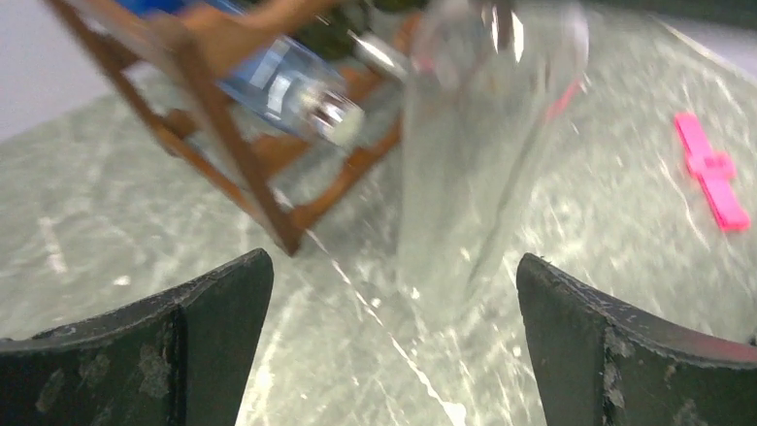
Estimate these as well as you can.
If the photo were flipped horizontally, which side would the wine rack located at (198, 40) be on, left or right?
right
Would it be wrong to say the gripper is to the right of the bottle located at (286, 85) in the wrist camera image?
no
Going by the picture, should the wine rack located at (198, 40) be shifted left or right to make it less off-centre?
right
